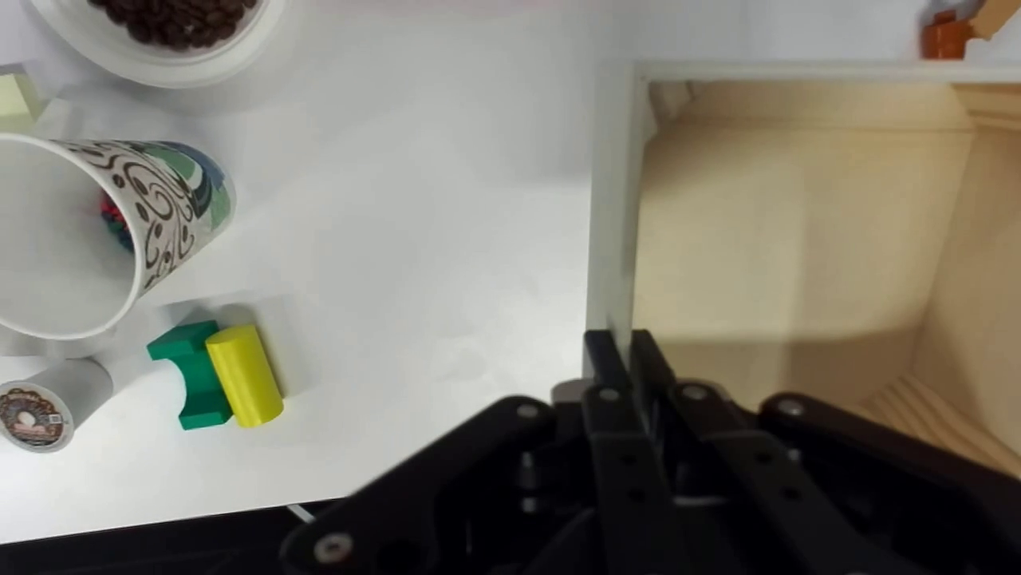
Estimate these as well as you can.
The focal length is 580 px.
The yellow cylinder is where the paper cup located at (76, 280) has to end up. Which way does it move, left or right?
right

To bring the yellow cylinder over to the paper cup, does the robot need to move it down or up in the image?
up

